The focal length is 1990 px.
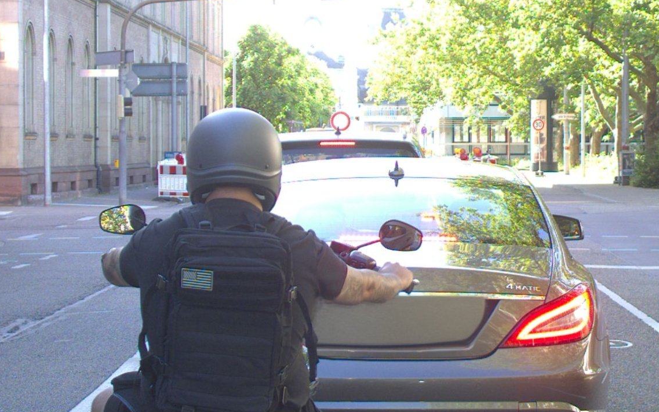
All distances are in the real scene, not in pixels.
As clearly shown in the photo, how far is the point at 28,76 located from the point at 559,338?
41.5 metres

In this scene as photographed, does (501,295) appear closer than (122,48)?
Yes

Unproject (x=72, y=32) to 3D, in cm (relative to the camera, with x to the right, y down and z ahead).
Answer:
(-692, -464, 5383)

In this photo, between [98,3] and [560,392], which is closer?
[560,392]

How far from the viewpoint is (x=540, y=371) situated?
26.1ft

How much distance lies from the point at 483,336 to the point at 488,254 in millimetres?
427

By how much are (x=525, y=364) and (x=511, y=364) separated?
0.06 meters

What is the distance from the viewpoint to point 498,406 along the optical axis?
7.87 metres

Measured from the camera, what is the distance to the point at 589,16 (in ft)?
256

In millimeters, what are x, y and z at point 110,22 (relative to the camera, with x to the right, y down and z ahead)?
(-6645, -5525, 60450)

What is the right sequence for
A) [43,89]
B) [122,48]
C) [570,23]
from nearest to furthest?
[43,89]
[122,48]
[570,23]

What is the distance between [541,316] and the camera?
26.2ft

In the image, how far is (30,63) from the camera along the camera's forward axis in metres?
48.6

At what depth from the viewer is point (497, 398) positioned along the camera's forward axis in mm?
7879

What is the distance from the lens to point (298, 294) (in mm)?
4988

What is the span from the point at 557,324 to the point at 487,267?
1.22ft

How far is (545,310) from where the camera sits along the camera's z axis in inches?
315

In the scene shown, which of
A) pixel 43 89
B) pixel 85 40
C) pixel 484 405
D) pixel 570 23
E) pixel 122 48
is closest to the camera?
pixel 484 405

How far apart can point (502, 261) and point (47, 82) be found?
43746mm

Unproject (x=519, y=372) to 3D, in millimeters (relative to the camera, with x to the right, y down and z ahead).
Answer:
(752, 655, 7864)

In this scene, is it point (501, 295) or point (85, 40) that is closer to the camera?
point (501, 295)

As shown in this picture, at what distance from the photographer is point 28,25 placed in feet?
159

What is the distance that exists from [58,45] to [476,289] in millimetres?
44502
